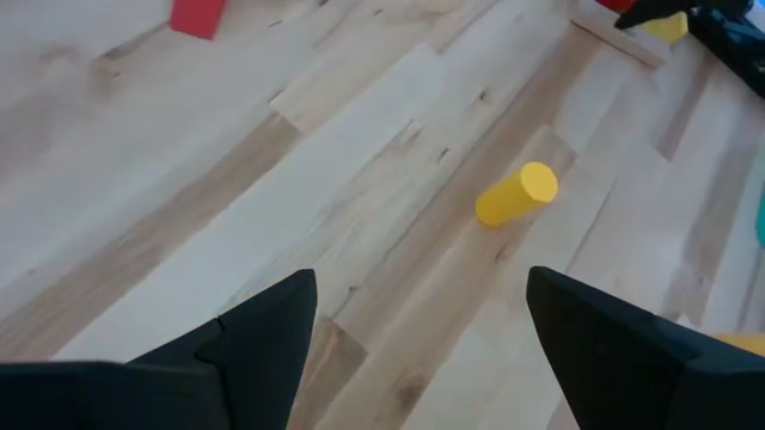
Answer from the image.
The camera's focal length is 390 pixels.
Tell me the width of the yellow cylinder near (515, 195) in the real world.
That'd be about 1.2in.

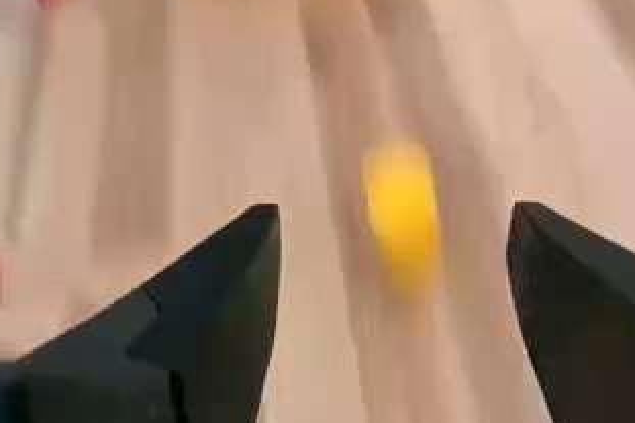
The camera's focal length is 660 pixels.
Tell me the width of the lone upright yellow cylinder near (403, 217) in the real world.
That'd be about 1.2in.

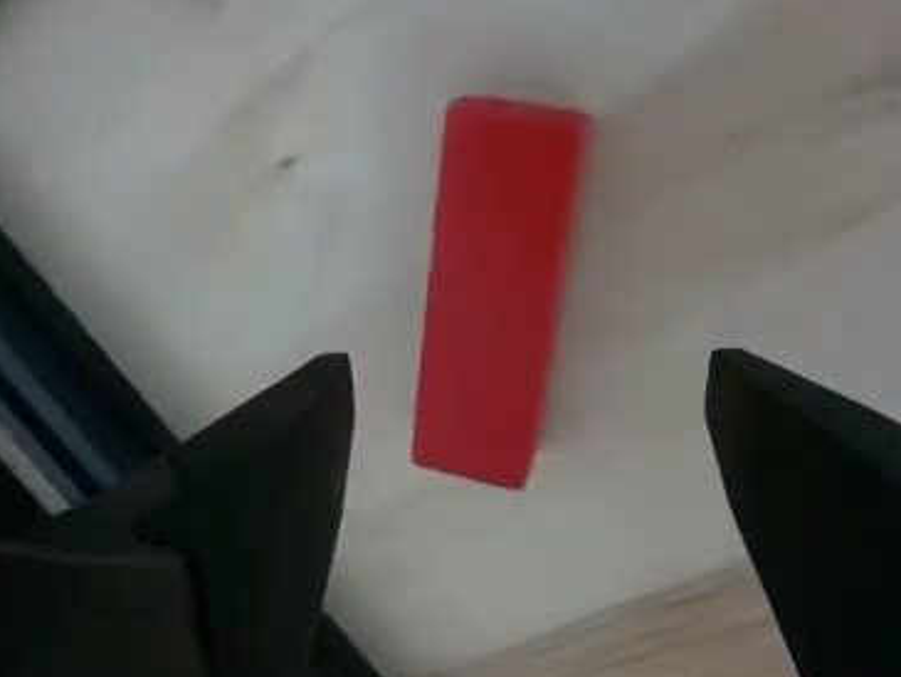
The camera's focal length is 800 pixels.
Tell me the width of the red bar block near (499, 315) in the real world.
That'd be about 1.0in.

